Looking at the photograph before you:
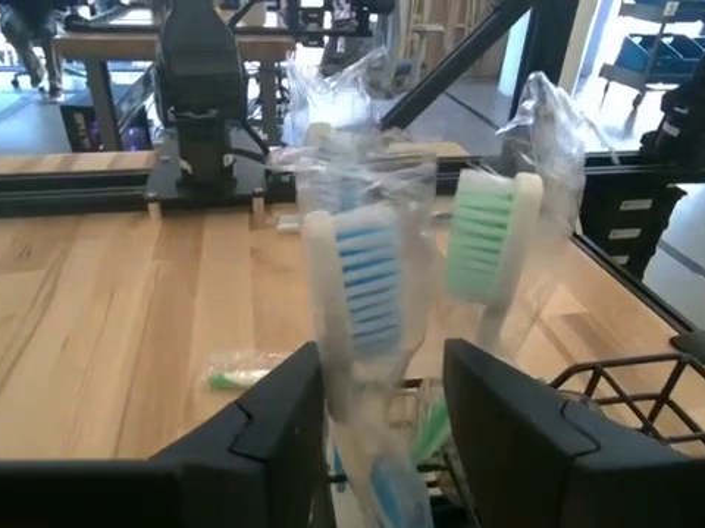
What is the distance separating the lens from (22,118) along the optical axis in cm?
318.9

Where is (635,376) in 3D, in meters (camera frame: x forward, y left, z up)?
(0.322, -0.192, -0.076)

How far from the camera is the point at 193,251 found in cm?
43.4

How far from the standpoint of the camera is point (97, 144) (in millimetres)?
2007

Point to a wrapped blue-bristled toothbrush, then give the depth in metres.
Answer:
(364, 294), 0.102 metres

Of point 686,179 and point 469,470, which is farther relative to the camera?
point 686,179

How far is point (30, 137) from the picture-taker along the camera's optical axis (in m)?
2.876

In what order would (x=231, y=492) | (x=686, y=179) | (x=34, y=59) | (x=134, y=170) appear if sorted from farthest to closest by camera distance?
(x=34, y=59) → (x=686, y=179) → (x=134, y=170) → (x=231, y=492)

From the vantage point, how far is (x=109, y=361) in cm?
31.4

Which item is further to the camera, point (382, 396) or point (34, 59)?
point (34, 59)

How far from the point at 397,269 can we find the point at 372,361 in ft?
0.070

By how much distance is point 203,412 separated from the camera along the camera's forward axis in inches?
11.10

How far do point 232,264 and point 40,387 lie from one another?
0.572 ft

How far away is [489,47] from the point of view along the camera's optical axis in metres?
0.483

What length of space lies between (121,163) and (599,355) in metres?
0.568

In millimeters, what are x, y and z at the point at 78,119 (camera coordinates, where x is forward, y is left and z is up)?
(1978, 1155, 610)

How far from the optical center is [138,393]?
0.958 feet

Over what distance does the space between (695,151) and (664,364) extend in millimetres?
406
